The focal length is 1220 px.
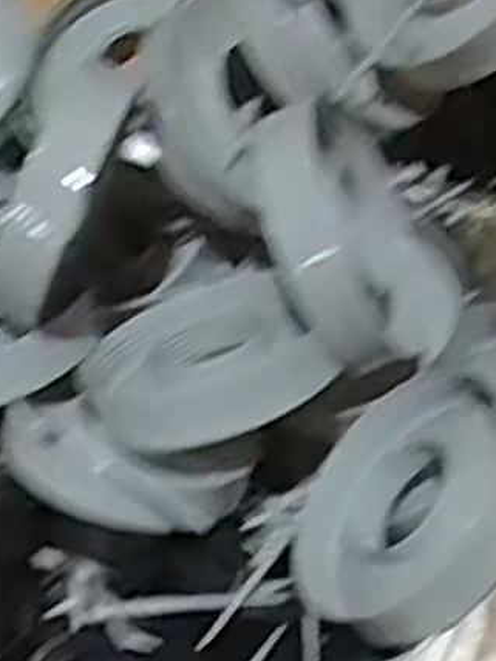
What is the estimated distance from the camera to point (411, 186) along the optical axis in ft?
2.789

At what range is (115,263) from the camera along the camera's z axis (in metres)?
0.841

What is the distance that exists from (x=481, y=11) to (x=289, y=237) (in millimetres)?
202

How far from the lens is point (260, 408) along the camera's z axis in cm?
69.0

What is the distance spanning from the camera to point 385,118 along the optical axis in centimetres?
78.5

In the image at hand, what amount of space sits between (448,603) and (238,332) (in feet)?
0.664

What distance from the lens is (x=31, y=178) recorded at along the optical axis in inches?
26.30

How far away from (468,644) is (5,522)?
268 mm

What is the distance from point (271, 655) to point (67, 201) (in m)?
0.287

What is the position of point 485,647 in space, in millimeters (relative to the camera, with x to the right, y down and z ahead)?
(123, 163, 617)

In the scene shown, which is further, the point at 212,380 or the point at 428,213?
the point at 428,213

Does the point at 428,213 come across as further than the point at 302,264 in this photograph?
Yes

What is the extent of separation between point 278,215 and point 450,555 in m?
0.205

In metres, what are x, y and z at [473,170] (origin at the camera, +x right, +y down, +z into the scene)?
(0.157, -0.110, 0.884)

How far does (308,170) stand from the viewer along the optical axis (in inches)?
25.52

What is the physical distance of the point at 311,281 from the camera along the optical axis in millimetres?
672

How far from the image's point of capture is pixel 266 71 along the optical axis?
78.1cm

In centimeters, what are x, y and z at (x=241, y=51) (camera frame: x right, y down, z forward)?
(-0.5, -17.0, 78.4)

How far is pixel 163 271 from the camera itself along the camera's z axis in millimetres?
836

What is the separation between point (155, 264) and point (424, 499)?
25.9 centimetres
